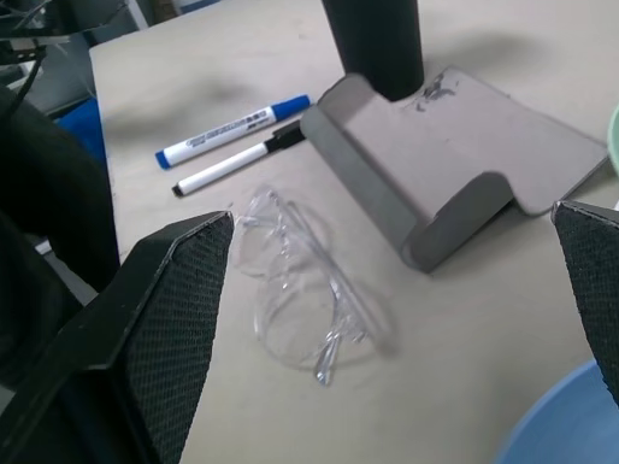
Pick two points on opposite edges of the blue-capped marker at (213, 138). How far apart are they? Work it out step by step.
Real size ≈ 12.8 cm
Endpoints: (158, 162), (308, 98)
Size in pixels = √((308 − 158)² + (162 − 98)²) = 163 px
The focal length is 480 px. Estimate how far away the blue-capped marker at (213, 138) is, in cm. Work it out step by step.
Distance = focal length × real size ÷ size in pixels = 480 × 12.8 ÷ 163 = 37.7 cm
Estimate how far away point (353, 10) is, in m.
0.322
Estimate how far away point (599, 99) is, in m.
0.295
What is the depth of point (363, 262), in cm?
24.1
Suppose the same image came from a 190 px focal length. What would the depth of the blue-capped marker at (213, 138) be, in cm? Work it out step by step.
Distance = focal length × real size ÷ size in pixels = 190 × 12.8 ÷ 163 = 14.9 cm
